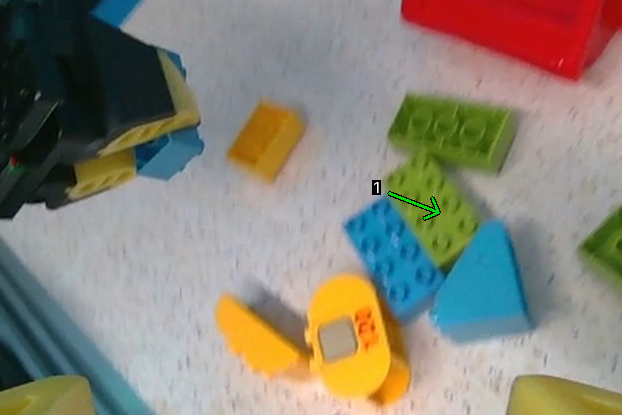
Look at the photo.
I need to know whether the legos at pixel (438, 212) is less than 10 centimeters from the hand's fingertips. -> no
